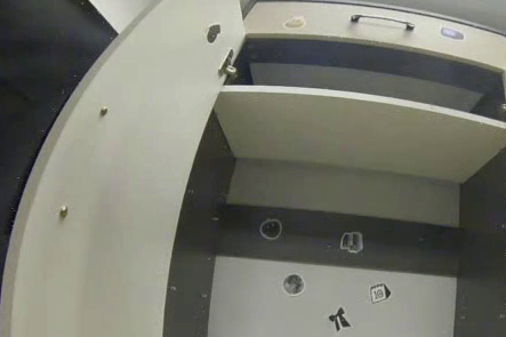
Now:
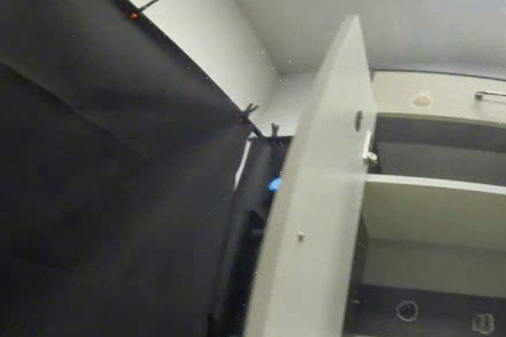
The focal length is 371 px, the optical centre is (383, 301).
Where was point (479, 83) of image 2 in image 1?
[360, 10]
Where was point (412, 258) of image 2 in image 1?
[278, 177]
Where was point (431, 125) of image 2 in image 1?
[300, 43]
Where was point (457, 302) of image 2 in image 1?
[322, 220]
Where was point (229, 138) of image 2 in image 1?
hidden
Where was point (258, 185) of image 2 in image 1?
hidden
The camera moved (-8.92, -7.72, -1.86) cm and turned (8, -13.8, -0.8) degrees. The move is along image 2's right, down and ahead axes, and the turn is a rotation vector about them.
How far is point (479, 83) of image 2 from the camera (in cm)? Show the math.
Match in image 1: (360, 10)
Lens distortion: too large to triangulate
Depth ≈ 54.4 cm
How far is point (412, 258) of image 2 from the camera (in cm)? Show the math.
Match in image 1: (278, 177)
Lens distortion: too large to triangulate
Depth ≈ 72.7 cm
